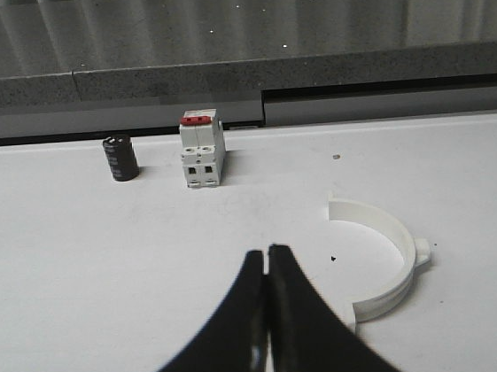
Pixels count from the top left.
After mirroring the image top-to-bottom, on which side of the gripper, right or left, would the white breaker sit? Left.
From the camera's perspective, if the gripper moves sideways to knock the black cylinder at pixel <118, 146> aside, is the gripper side closest to the black cylinder at pixel <118, 146> its right or left? Left.
If the gripper must move toward the white breaker, should it shift left or right in this view? Left.
